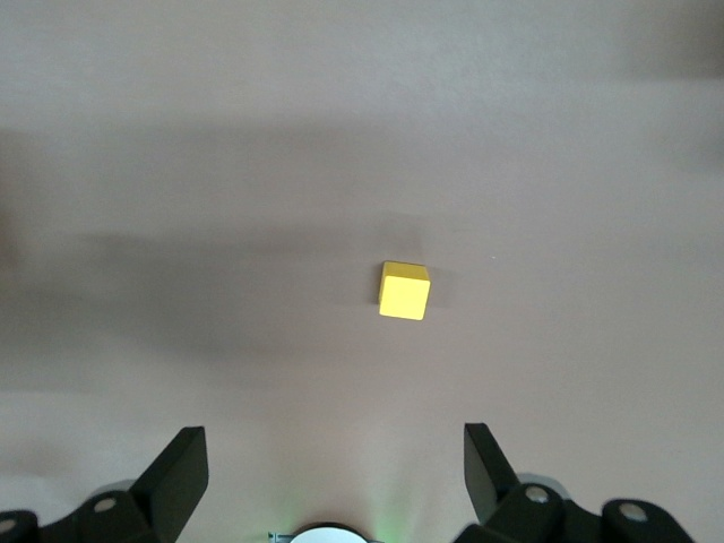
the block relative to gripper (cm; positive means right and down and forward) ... [6, 0, 32]
